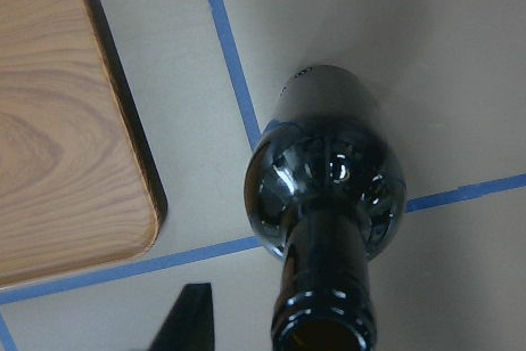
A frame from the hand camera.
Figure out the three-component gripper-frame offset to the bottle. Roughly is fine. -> Left 0.01 m, up 0.02 m and forward 0.05 m.
